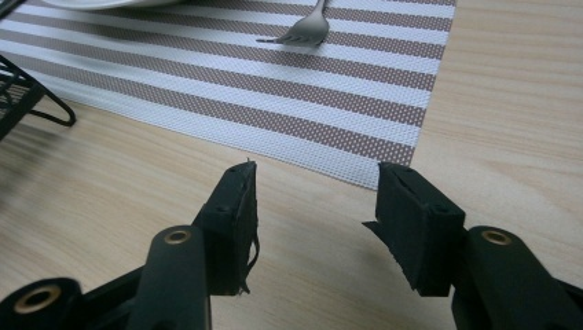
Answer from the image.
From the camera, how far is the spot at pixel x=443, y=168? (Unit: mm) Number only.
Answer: 127
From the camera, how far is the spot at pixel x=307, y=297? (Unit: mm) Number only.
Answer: 112
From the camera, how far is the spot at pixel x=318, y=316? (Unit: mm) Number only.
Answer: 108
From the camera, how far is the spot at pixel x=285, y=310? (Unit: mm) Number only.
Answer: 111
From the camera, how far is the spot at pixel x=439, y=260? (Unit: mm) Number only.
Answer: 71
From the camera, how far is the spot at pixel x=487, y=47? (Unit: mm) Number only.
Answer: 155
